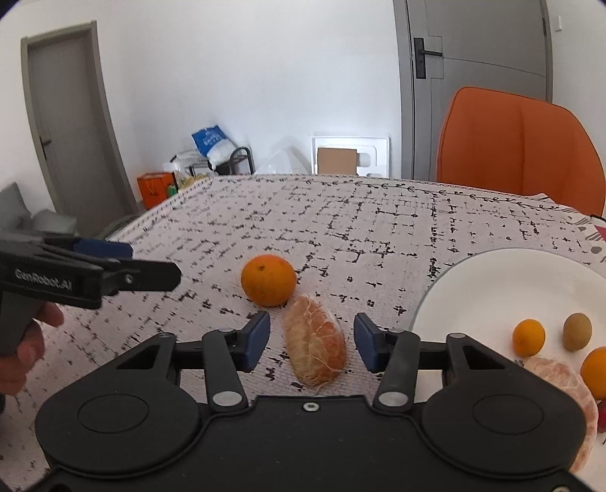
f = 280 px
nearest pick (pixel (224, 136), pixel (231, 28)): Pixel (231, 28).
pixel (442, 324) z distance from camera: 15.0 cm.
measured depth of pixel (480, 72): 105.2 cm.
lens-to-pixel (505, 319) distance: 16.2 cm.
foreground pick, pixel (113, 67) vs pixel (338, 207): Pixel (338, 207).
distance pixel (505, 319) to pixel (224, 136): 201.2 cm.
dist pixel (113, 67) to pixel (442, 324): 299.2 cm.
